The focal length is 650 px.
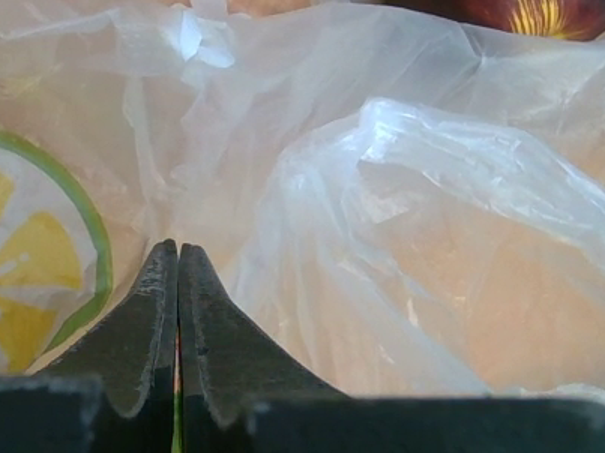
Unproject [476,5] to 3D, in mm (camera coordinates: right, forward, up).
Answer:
(54, 212, 70)

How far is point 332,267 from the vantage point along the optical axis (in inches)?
8.36

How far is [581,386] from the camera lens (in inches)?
10.68

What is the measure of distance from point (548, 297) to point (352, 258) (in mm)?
89

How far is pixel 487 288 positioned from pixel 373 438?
226 millimetres

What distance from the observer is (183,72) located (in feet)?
0.59

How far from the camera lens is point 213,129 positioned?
0.18 meters

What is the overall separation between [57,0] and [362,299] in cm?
13.3

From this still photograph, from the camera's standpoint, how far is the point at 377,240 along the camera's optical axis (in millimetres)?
220

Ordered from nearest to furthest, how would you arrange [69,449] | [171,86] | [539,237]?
[69,449] < [171,86] < [539,237]

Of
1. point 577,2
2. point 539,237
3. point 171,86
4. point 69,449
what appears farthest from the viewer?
point 539,237

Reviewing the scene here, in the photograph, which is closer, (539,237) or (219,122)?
(219,122)

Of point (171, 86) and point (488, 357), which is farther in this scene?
point (488, 357)

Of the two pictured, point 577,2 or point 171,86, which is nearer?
point 171,86

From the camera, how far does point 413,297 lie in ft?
0.77

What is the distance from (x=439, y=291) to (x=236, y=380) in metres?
0.17

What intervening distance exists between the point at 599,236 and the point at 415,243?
2.64 inches

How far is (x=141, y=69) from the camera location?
17.7 cm

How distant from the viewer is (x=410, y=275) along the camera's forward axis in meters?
0.23

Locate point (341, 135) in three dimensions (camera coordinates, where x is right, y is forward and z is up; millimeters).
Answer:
(11, 197, 27)

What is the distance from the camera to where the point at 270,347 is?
3.61 inches

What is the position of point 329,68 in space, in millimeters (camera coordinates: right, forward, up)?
(7, 195, 47)

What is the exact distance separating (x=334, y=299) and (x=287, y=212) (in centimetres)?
3.4
